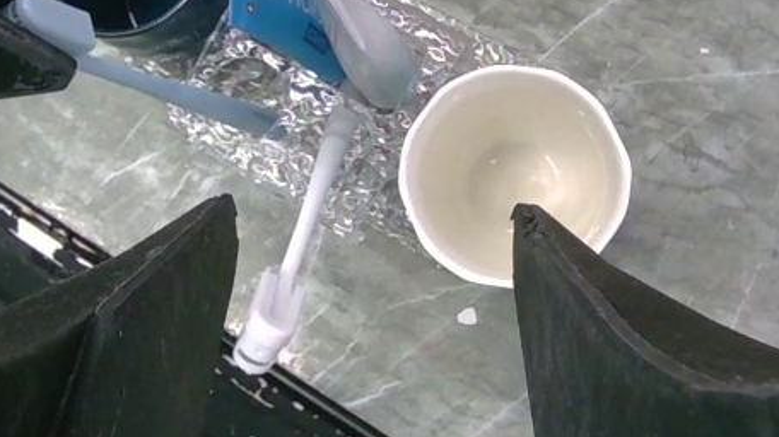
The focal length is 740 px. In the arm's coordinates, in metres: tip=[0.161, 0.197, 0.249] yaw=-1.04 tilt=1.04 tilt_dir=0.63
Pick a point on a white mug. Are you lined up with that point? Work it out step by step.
White mug: pixel (515, 169)
Going straight down, the gripper lands at: (446, 229)
Gap right in the image ≈ 0.024 m
Gap up in the image ≈ 0.028 m
Image right, in the arm's axes = (cos(yaw), sin(yaw)) = (cos(-1.04), sin(-1.04)) = (0.506, -0.862)
Image up, in the arm's axes = (-sin(yaw), cos(yaw)) = (0.862, 0.506)
Move = gap right × image right + gap up × image up = 0.024 × (0.506, -0.862) + 0.028 × (0.862, 0.506) = (0.036, -0.007) m
Goal = tip + move = (0.161, 0.197) + (0.036, -0.007) = (0.197, 0.190) m
Length of the move = √(0.036² + (-0.007)²) = 0.037 m
Lined up (within 0.02 m)? 0.037 ≥ 0.02, so no
